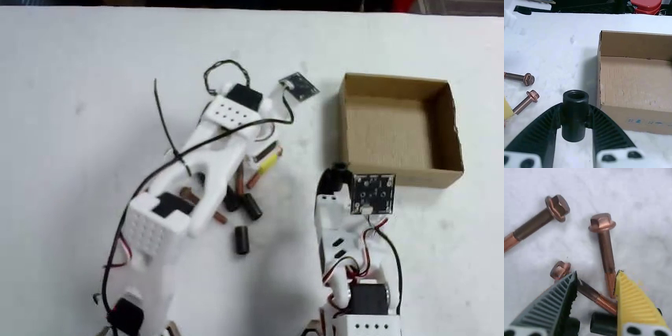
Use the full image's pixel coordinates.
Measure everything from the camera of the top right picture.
Would a ruler show the upright sleeve at column 575, row 122 as wider than 1 cm? Reply YES or NO.
YES
Of the upright sleeve at column 575, row 122 and the box at column 631, row 120, which one is farther from the camera?
box
how long the upright sleeve at column 575, row 122 is, in centimeters? Just the number.
4.2
